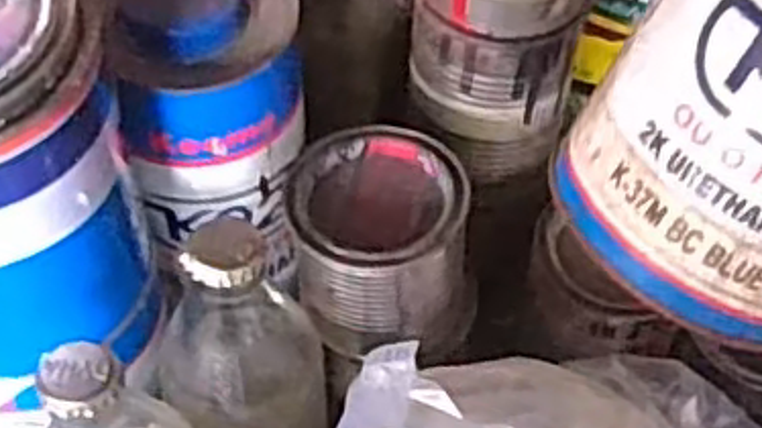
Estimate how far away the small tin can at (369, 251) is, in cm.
49.3
